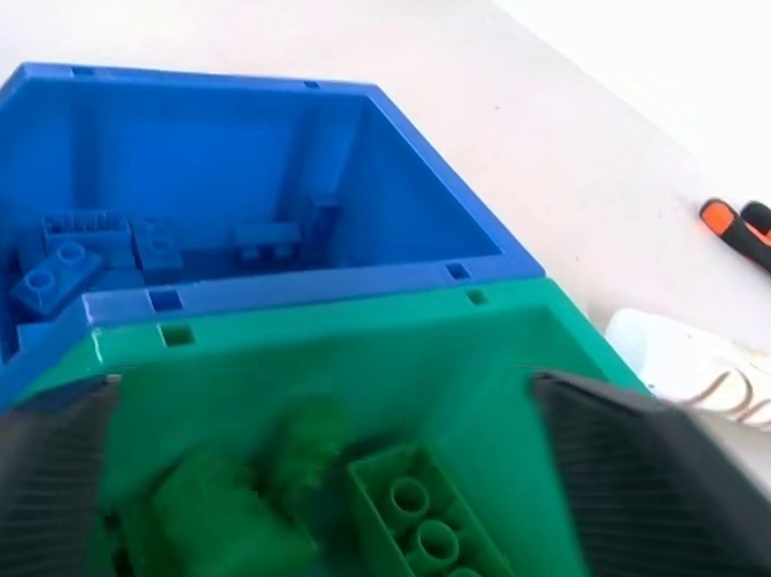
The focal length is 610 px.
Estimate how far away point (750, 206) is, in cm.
46.3
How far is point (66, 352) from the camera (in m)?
0.129
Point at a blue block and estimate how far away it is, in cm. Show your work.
Location: (66, 273)
Opposite edges: (25, 308), (90, 251)
Apparent size = √((90 - 25)² + (308 - 251)²) = 86 px
Physical size ≈ 2.9 cm
Distance from the camera = focal length × physical size / apparent size = 610 × 2.9 / 86 = 20.6 cm
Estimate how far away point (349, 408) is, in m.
0.182
